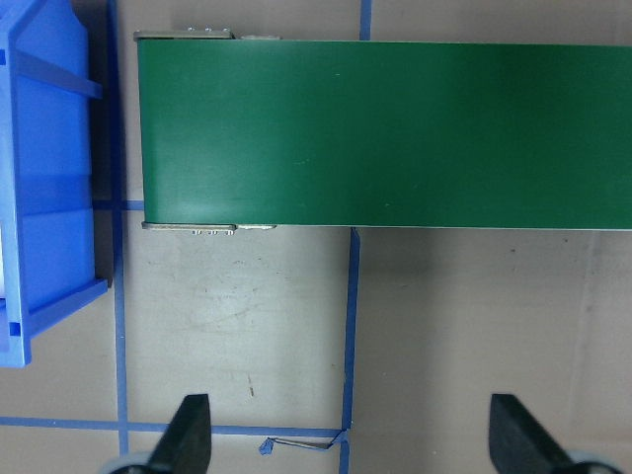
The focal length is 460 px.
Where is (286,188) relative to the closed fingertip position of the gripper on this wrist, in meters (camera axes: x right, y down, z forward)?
(-0.039, -0.100, 0.225)

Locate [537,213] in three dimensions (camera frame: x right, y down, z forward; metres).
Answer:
(0.186, -0.021, 0.389)

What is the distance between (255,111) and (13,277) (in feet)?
0.719

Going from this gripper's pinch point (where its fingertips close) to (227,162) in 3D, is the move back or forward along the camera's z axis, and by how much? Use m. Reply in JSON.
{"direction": "forward", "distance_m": 0.222}

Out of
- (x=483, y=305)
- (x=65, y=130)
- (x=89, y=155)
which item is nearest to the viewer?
(x=65, y=130)

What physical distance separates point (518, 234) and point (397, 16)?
0.243 metres

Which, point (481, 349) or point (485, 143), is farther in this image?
point (481, 349)

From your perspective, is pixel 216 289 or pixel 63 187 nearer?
pixel 63 187

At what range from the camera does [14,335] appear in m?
0.331

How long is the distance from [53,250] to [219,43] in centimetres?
21.9

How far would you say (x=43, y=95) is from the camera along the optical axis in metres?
0.357

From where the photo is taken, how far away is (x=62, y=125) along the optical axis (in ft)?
1.277

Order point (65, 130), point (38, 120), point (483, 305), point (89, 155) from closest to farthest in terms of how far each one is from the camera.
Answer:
point (38, 120)
point (65, 130)
point (89, 155)
point (483, 305)

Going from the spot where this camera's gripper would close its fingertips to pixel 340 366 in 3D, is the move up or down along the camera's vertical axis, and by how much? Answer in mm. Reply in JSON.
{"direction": "down", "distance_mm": 77}

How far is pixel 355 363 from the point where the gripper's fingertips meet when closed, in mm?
330

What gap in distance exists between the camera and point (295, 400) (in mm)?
487

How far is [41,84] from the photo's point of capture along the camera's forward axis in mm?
352

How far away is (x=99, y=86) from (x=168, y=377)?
0.299 m

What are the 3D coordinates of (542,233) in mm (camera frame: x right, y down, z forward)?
(225, -5, 461)

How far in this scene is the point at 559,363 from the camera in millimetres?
481

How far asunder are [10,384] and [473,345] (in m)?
0.491

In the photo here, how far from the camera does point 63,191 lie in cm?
39.7

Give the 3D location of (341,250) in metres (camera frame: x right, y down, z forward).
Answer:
(0.023, 0.012, 0.463)

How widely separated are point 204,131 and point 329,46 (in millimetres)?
123

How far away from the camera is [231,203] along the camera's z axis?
38.7cm

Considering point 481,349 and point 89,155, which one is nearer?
point 89,155

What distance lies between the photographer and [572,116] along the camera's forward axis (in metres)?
0.379
